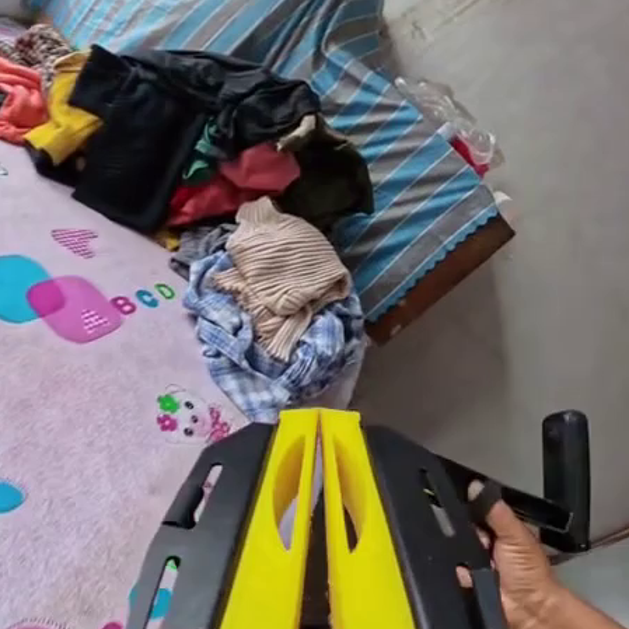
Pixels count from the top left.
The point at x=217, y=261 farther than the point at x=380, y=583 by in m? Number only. 0.82
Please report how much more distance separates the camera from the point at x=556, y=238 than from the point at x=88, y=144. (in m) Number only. 1.13
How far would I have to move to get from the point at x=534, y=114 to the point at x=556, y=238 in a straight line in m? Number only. 0.69
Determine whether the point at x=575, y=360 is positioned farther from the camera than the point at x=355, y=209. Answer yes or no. Yes
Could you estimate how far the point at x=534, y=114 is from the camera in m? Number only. 1.84
